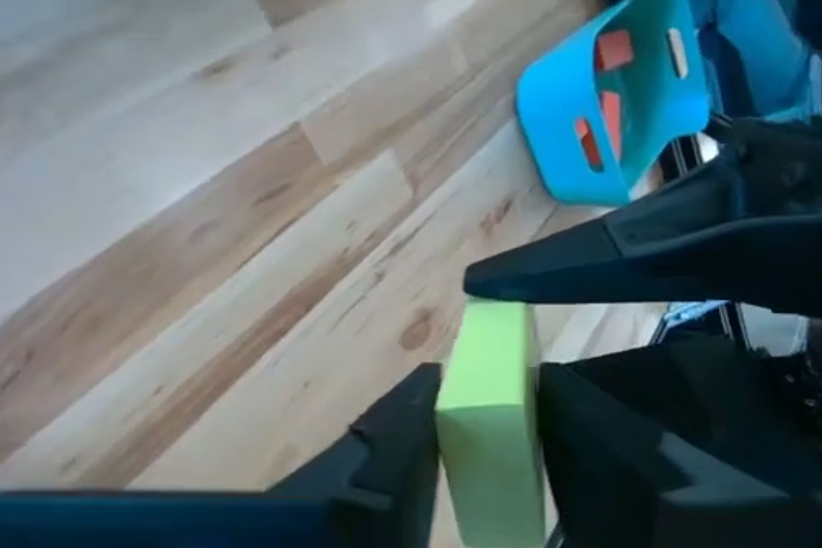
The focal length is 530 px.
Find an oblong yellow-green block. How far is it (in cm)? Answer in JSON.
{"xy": [486, 400], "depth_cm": 8.9}
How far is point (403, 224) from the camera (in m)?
0.348
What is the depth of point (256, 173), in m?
0.277
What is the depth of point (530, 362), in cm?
11.0
